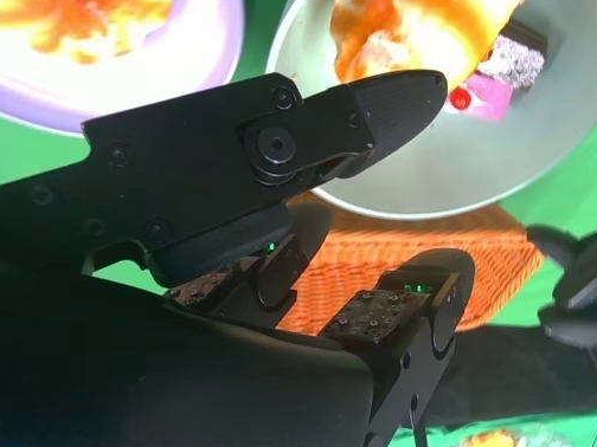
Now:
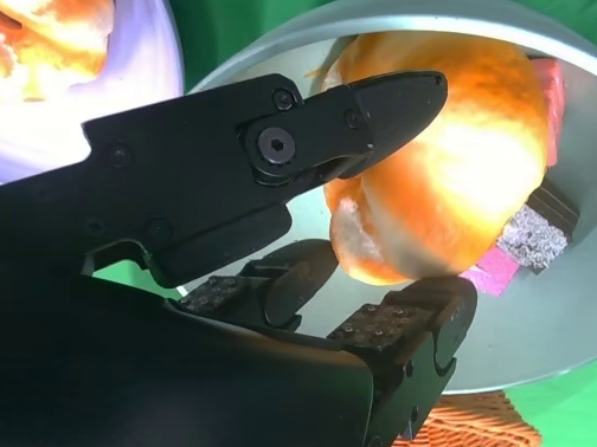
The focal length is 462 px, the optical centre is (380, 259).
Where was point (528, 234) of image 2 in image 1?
[515, 62]
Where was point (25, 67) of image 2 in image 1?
[116, 26]
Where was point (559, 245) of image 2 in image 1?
[539, 63]
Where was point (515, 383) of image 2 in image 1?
[529, 179]
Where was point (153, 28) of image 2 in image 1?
out of view
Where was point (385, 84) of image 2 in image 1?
on the gripper
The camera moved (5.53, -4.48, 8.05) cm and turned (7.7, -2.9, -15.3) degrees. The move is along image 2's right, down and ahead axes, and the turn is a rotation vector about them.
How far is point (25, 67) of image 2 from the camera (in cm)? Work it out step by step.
In image 1: (116, 26)
Lens distortion: small
With the camera's turn undone = (116, 26) rotated by (-7.7, 2.9, 15.3) degrees = (217, 51)
Disparity in x = 217 - 25 = 192 px
Pixels from centre = 217 - 380 = -163 px
Depth = (focal length · move right - pixels from centre · move ahead) / disparity = (462 · 5.53 - (-163) · 8.05) / 192 = (2554.86 - (-1312.15)) / 192 = 3867.01 / 192 = 20.1 cm
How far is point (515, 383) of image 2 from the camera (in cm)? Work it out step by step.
In image 1: (529, 179)
Lens distortion: small
With the camera's turn undone = (529, 179) rotated by (-7.7, 2.9, 15.3) degrees = (562, 286)
Disparity in y = 286 - 383 = -97 px
Pixels from centre = 286 - 259 = 27 px
Depth = (focal length · move down - pixels from centre · move ahead) / disparity = (462 · (-4.48) - 27 · 8.05) / (-97) = (-2069.76 - 217.35) / (-97) = -2287.11 / (-97) = 23.6 cm
